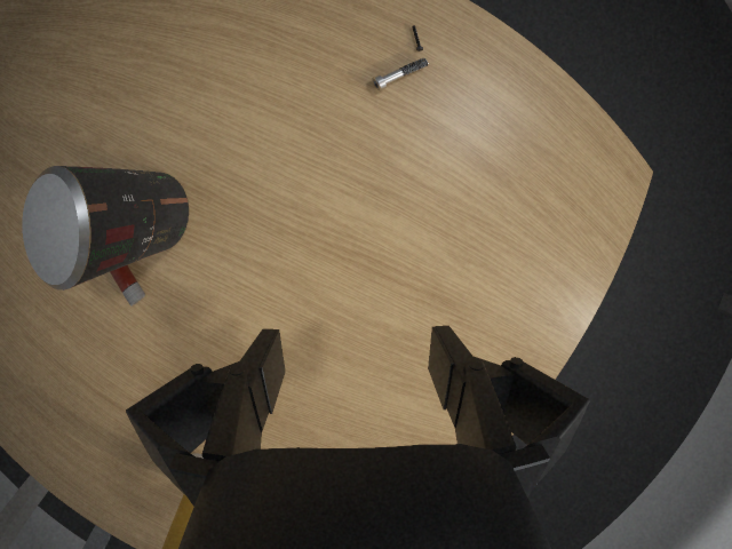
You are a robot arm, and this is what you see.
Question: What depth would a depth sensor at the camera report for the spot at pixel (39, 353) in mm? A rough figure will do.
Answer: Approximately 233 mm.

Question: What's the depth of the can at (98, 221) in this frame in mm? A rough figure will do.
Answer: It's 110 mm away.

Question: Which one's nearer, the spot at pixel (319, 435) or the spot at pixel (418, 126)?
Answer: The spot at pixel (418, 126), I think.

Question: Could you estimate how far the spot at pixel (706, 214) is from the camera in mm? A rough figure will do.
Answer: Somewhere near 1097 mm.

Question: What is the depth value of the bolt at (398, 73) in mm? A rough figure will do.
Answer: About 196 mm.

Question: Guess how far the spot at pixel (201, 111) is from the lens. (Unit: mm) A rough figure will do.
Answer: 199 mm from the camera.

